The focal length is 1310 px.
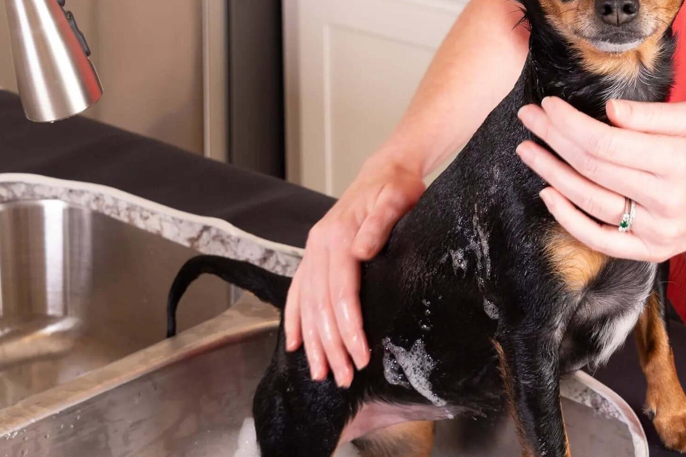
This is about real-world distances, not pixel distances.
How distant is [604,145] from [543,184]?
0.23 feet

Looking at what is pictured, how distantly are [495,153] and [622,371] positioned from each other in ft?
0.98

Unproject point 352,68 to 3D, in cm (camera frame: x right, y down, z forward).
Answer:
(2, -35, 286)

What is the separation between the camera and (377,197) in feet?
3.85

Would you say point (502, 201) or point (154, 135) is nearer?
point (502, 201)

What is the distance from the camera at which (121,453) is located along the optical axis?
4.11ft

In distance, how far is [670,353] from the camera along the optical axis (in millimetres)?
1057

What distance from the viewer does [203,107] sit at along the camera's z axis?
2.96 metres

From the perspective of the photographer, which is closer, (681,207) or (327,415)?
(681,207)

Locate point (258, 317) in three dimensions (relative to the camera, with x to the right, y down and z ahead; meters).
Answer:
(-0.09, 0.09, 1.34)

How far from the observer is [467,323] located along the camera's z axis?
0.98m

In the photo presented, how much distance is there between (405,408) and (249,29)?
6.38 ft

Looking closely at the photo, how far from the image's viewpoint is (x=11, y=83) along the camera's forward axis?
337 cm

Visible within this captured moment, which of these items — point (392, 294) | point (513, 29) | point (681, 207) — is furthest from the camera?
point (513, 29)

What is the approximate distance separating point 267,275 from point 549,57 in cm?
42

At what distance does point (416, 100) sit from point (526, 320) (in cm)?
45

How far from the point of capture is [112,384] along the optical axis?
122cm

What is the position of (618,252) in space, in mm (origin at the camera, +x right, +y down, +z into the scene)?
(185, 16, 887)

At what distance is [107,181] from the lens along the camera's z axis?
57.3 inches

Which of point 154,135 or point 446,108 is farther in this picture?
point 154,135

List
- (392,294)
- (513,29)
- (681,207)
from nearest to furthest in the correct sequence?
(681,207) → (392,294) → (513,29)

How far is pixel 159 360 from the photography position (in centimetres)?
126

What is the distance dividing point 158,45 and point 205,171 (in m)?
1.55
